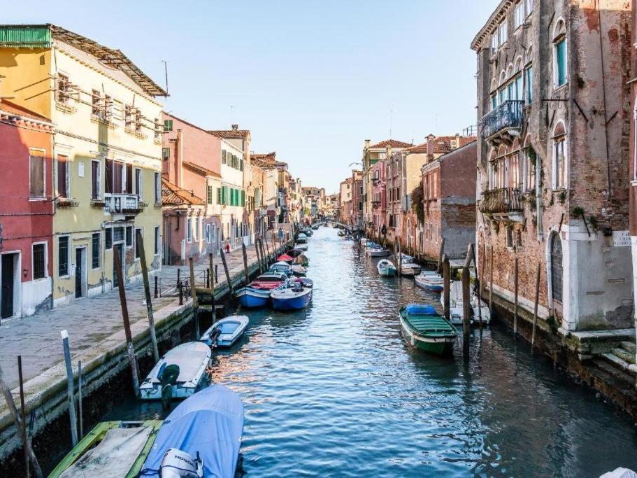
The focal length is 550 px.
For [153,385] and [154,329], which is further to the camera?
[154,329]

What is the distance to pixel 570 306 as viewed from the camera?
15.5m

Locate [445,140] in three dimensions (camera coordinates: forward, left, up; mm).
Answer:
(57521, -13323, 10383)

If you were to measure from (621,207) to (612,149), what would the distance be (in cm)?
165

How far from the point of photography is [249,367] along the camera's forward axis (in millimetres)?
16889

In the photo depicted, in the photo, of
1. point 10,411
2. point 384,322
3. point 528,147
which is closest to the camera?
point 10,411

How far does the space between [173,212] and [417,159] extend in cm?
2451

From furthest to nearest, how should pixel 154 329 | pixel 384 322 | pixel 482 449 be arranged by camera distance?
1. pixel 384 322
2. pixel 154 329
3. pixel 482 449

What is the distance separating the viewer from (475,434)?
11.8m

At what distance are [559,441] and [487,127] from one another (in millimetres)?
14913

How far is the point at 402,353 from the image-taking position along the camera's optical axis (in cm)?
1848

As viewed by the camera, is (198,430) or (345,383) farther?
(345,383)

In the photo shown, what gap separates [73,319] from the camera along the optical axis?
16235 mm

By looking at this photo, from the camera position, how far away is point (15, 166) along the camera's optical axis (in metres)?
15.7

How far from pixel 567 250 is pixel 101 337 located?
1309 cm

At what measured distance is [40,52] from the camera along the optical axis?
17.4 meters

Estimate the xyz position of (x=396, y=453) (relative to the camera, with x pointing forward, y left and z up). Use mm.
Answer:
(11092, -1576, -4349)

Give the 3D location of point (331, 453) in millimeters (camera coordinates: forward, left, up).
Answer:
(11065, -268, -4357)

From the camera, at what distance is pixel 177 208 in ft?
103

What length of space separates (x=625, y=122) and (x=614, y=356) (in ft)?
21.5

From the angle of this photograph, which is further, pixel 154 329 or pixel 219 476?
pixel 154 329

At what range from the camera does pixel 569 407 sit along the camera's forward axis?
12886mm

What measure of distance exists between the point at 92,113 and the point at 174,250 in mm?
13055
